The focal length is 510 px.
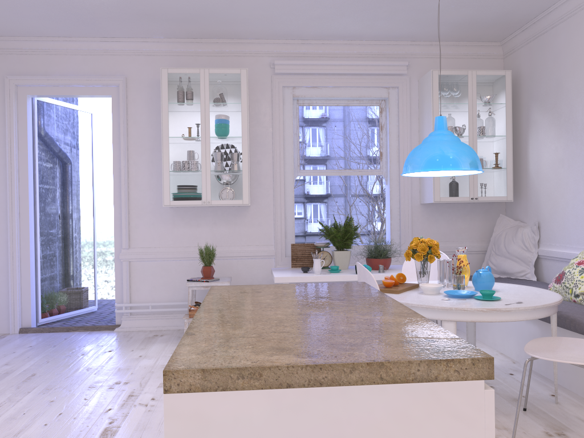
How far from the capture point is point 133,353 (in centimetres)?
424

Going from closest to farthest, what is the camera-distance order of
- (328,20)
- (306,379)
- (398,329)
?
(306,379)
(398,329)
(328,20)

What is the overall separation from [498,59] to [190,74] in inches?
128

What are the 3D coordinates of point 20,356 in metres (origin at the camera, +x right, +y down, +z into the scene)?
(-2.26, 1.14, 4.20)

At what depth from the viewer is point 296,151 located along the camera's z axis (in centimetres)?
539

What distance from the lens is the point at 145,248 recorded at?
16.9 ft

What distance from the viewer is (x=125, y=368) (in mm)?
3804

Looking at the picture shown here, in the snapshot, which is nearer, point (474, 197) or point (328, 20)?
point (328, 20)

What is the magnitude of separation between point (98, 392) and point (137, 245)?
206 cm

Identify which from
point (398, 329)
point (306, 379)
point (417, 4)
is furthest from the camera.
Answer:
point (417, 4)

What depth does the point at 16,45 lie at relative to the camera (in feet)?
16.5

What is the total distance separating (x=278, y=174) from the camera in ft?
17.2

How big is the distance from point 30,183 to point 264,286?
4.02m

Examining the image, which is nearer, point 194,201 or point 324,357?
point 324,357

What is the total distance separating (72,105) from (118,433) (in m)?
4.29

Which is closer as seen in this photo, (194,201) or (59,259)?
(194,201)

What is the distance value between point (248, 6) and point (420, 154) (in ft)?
6.78

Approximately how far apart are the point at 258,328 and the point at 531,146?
4457 mm

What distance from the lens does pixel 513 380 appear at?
3.40 meters

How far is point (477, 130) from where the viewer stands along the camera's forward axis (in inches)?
197

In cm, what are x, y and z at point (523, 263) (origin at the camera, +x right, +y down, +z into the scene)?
(224, 43, 488)

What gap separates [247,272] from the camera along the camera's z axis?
5.23m

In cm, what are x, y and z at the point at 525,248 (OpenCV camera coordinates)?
(226, 29, 489)
